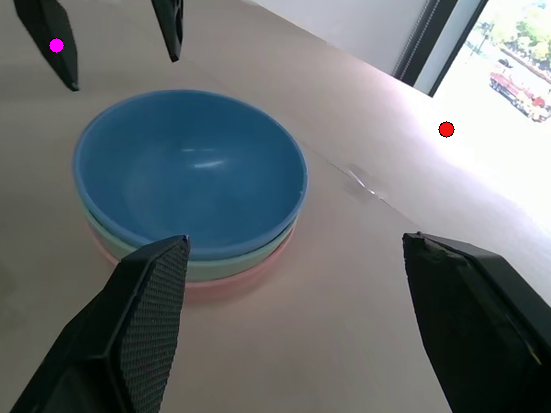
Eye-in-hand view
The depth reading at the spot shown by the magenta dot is 18.0 cm.
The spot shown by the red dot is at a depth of 57.8 cm.
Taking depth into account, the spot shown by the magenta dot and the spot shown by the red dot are 55.2 cm apart.
